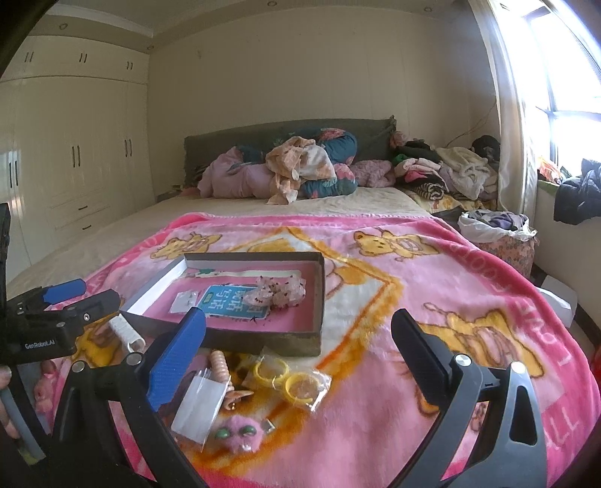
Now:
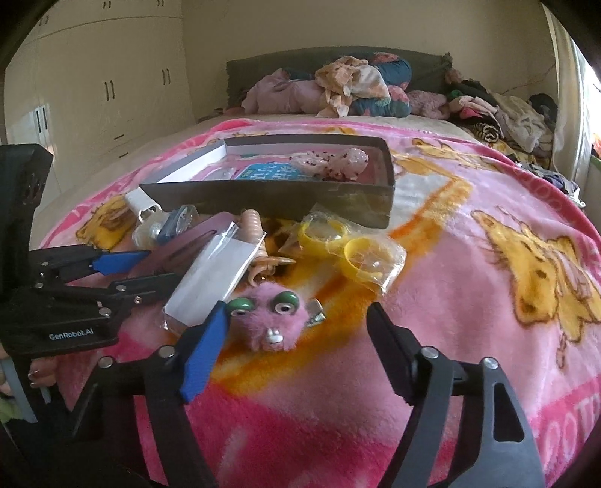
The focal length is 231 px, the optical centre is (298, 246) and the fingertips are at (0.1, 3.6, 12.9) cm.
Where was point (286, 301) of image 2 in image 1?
[249, 431]
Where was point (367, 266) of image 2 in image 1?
[301, 396]
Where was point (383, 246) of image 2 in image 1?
[313, 379]
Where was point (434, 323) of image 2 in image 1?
[351, 427]
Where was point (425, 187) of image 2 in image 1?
[358, 302]
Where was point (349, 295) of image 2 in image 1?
[292, 412]
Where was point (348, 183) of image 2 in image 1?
[286, 331]
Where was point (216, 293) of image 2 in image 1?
[206, 420]
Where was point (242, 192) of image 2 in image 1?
[207, 335]
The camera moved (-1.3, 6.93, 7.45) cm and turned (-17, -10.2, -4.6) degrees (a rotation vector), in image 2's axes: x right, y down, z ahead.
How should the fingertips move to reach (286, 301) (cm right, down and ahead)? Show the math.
In image 1: (249, 431)
Lens distortion: too large to triangulate
Estimated depth ~ 10.6 cm
Right of the camera = (x - centre x) * depth / focal length = (286 - 298) * 10.6 / 231 = -0.6 cm
Down from the camera = (y - centre y) * depth / focal length = (301 - 246) * 10.6 / 231 = 2.5 cm
Offset = (right, down, depth) - fingertips = (-0.6, 2.5, 10.6) - (0.1, 3.6, 12.9) = (-0.7, -1.1, -2.3) cm
If I closed now, would that point be between the fingertips? maybe
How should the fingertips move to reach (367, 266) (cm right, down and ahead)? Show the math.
In image 1: (301, 396)
Lens distortion: too large to triangulate
Estimated depth ~ 13.9 cm
Right of the camera = (x - centre x) * depth / focal length = (367 - 298) * 13.9 / 231 = 4.2 cm
Down from the camera = (y - centre y) * depth / focal length = (266 - 246) * 13.9 / 231 = 1.2 cm
Offset = (right, down, depth) - fingertips = (4.2, 1.2, 13.9) - (0.1, 3.6, 12.9) = (4.1, -2.4, 1.0) cm
If I closed now, would that point be between the fingertips? no
